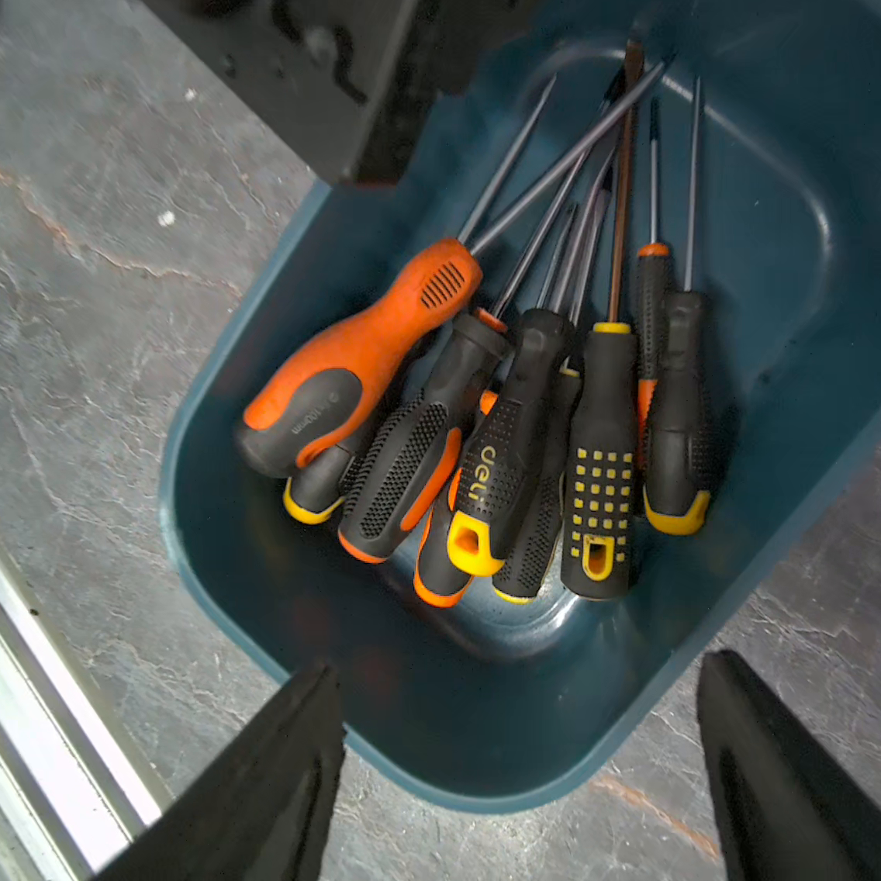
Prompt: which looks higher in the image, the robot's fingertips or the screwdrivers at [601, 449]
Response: the screwdrivers at [601, 449]

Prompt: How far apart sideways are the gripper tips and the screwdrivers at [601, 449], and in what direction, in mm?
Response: right 29 mm

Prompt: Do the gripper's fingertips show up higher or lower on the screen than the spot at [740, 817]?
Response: higher

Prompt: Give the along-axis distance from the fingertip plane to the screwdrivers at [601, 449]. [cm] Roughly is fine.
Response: ~10 cm

